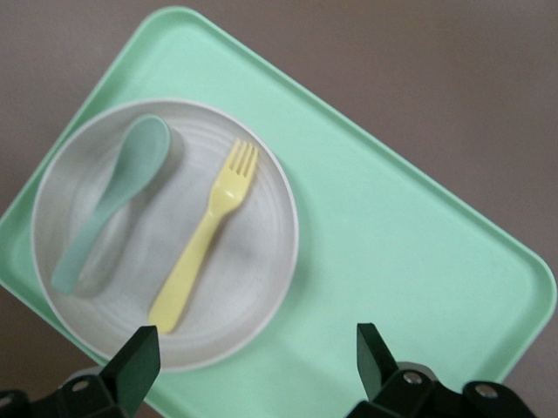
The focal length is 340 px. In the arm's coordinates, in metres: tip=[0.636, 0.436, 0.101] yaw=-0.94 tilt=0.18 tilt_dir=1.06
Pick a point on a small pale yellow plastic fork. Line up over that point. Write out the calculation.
Small pale yellow plastic fork: at (231, 185)
Going straight down, the gripper lands at: (274, 296)
Offset right in the image ≈ -0.032 m
Offset up in the image ≈ 0.083 m
Image right, in the arm's axes = (cos(yaw), sin(yaw)) = (cos(-0.94), sin(-0.94)) = (0.590, -0.808)
Image up, in the arm's axes = (-sin(yaw), cos(yaw)) = (0.808, 0.590)
Move = offset right × image right + offset up × image up = -0.032 × (0.590, -0.808) + 0.083 × (0.808, 0.590) = (0.048, 0.075) m
Goal = tip + move = (0.636, 0.436) + (0.048, 0.075) = (0.684, 0.511) m
Length of the move = √(0.048² + 0.075²) = 0.089 m
Already lined up (within 0.02 m)? 0.089 ≥ 0.02, so no
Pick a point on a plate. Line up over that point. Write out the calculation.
Plate: at (245, 276)
Going straight down, the gripper lands at: (274, 296)
Offset right in the image ≈ -0.024 m
Offset up in the image ≈ 0.014 m
Image right, in the arm's axes = (cos(yaw), sin(yaw)) = (cos(-0.94), sin(-0.94)) = (0.590, -0.808)
Image up, in the arm's axes = (-sin(yaw), cos(yaw)) = (0.808, 0.590)
Move = offset right × image right + offset up × image up = -0.024 × (0.590, -0.808) + 0.014 × (0.808, 0.590) = (-0.003, 0.028) m
Goal = tip + move = (0.636, 0.436) + (-0.003, 0.028) = (0.633, 0.464) m
Length of the move = √((-0.003)² + 0.028²) = 0.028 m
Already lined up (within 0.02 m)? 0.028 ≥ 0.02, so no
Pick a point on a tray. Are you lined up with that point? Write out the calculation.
Tray: at (398, 256)
Going straight down, the gripper lands at: (274, 296)
Offset right in the image ≈ 0.094 m
Offset up in the image ≈ 0.028 m
Image right, in the arm's axes = (cos(yaw), sin(yaw)) = (cos(-0.94), sin(-0.94)) = (0.590, -0.808)
Image up, in the arm's axes = (-sin(yaw), cos(yaw)) = (0.808, 0.590)
Move = offset right × image right + offset up × image up = 0.094 × (0.590, -0.808) + 0.028 × (0.808, 0.590) = (0.078, -0.059) m
Goal = tip + move = (0.636, 0.436) + (0.078, -0.059) = (0.714, 0.377) m
Length of the move = √(0.078² + (-0.059)²) = 0.098 m
Lined up (within 0.02 m)? 0.098 ≥ 0.02, so no
